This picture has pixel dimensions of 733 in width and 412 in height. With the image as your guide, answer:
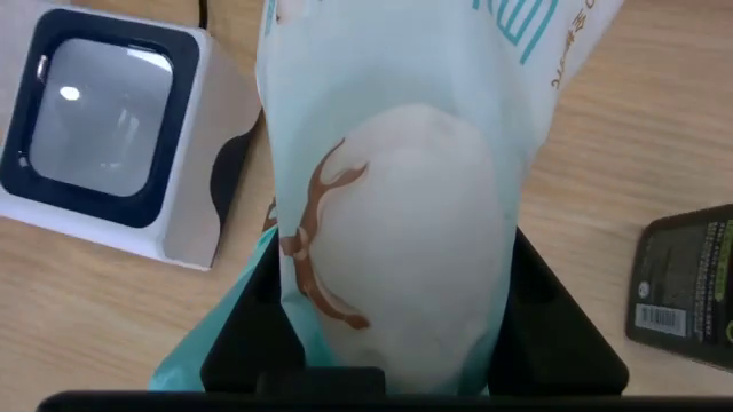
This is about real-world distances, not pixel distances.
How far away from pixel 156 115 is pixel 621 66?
0.250 meters

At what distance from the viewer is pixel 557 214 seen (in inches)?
7.80

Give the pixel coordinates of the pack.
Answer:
(389, 230)

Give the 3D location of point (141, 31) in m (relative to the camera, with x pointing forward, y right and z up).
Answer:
(0.177, -0.107, 0.083)

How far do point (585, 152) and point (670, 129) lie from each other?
1.94 inches

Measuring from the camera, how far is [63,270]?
0.223m

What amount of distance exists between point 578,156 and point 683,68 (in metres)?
0.083

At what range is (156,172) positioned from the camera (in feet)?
0.561

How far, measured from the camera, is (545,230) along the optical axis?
0.648 ft

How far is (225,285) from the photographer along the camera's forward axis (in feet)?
0.705

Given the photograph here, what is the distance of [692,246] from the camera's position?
15.8 centimetres

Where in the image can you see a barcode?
(661, 319)

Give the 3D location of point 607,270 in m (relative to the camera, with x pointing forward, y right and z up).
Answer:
(0.194, 0.126, -0.034)

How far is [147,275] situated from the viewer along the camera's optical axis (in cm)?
21.7

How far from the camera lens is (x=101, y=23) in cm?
17.9

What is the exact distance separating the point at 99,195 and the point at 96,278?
77 mm
